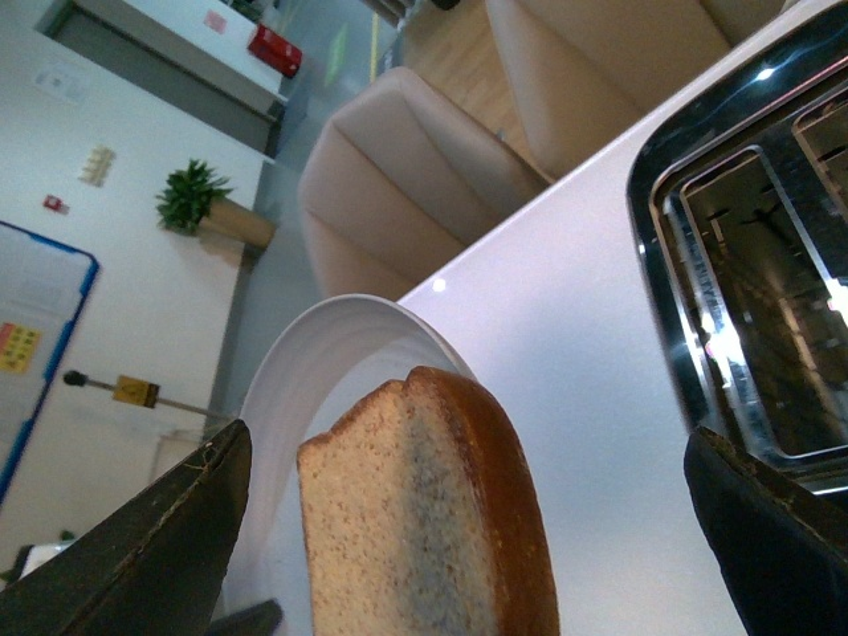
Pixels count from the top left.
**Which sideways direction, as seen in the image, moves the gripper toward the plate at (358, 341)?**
left

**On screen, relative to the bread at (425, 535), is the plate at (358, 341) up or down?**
up

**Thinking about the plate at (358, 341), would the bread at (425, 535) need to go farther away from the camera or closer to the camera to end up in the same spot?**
farther

